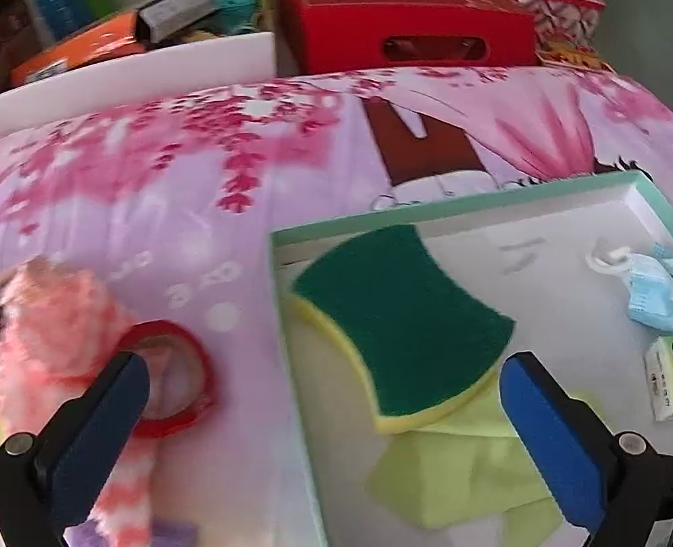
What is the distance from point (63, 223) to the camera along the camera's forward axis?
10.16 inches

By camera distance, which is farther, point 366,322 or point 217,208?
point 217,208

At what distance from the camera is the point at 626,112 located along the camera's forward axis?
1.199 feet

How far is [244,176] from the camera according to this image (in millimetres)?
291

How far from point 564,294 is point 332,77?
29.0cm

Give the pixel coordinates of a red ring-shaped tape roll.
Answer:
(181, 380)

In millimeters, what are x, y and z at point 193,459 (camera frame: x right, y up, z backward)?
(-67, -91, -178)

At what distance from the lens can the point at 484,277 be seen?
0.239 metres

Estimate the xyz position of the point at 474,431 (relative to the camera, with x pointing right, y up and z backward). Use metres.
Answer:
(0.063, -0.073, -0.173)

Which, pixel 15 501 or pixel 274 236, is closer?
pixel 15 501

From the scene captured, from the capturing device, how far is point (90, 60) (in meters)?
0.339

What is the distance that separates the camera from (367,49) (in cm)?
44.0

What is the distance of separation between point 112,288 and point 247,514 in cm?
15.5

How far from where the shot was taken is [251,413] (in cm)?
19.4

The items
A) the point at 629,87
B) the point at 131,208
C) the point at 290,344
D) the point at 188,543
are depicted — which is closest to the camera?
the point at 188,543

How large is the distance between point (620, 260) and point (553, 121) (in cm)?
16.6

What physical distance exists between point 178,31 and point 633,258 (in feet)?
1.580

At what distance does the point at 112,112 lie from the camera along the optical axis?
0.345 meters

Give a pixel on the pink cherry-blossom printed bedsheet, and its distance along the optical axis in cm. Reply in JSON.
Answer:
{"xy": [187, 176], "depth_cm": 28.9}
